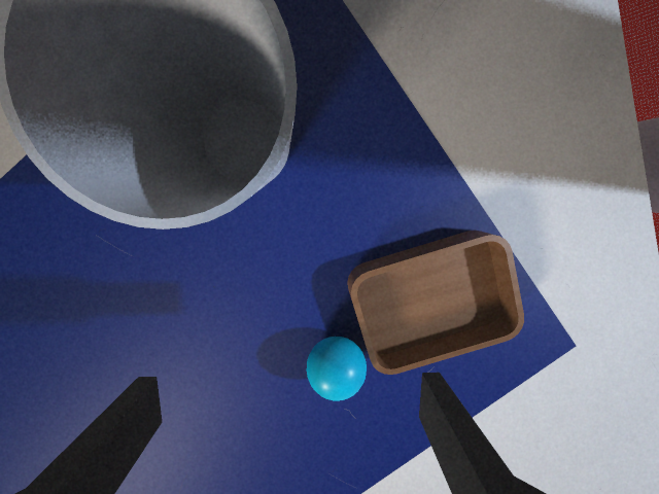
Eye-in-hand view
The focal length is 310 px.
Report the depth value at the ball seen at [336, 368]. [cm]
roughly 18.4 centimetres
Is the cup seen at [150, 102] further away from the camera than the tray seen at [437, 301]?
nope
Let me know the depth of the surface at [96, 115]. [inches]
roughly 4.2 inches
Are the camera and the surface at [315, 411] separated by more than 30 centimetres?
nope
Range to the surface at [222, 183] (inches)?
roughly 6.8 inches
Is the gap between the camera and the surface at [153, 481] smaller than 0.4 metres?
yep
